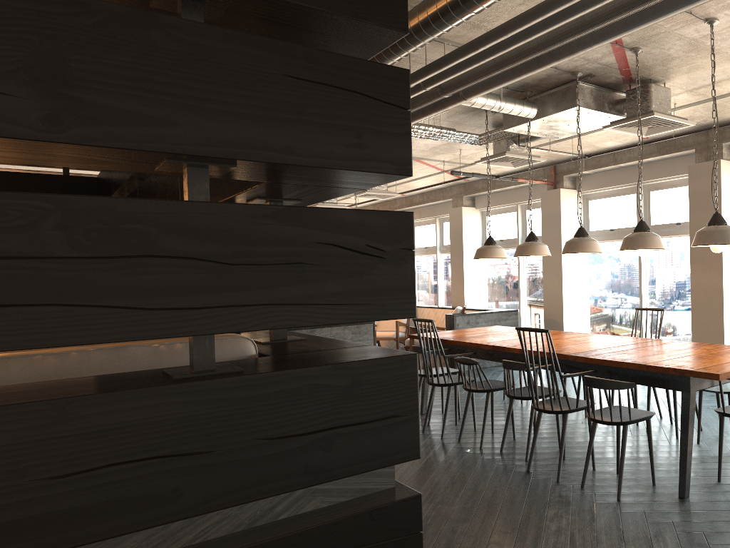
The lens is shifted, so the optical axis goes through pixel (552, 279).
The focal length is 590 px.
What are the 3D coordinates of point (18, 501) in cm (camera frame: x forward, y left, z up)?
(108, 97, -40)

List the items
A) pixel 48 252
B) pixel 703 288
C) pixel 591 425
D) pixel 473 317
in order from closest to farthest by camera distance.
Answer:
pixel 48 252 < pixel 591 425 < pixel 703 288 < pixel 473 317

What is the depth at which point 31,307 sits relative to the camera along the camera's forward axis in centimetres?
110

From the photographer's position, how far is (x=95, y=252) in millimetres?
1158

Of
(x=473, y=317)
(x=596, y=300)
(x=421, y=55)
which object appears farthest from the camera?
(x=596, y=300)

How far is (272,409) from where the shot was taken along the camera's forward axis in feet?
4.51

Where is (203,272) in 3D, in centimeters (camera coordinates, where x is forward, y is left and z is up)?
(128, 76, 2)

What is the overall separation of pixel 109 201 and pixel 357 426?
28.8 inches

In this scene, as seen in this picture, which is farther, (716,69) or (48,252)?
(716,69)

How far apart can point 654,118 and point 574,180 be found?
420cm

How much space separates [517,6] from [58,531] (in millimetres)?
3525

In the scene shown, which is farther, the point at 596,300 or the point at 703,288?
the point at 596,300

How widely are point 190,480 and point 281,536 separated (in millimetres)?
251

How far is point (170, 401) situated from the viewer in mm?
1240

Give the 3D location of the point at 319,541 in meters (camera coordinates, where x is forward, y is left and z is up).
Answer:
(1.44, 0.57, -0.64)

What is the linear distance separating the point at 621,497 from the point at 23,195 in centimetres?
330

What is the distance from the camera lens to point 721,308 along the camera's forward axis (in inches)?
277

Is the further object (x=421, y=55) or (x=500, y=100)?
(x=500, y=100)

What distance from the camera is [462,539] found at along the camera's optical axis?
3.15 meters

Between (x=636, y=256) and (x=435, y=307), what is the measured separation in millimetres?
3945

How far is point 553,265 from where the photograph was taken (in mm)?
9216

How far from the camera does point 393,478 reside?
1631mm

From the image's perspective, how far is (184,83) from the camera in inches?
49.6
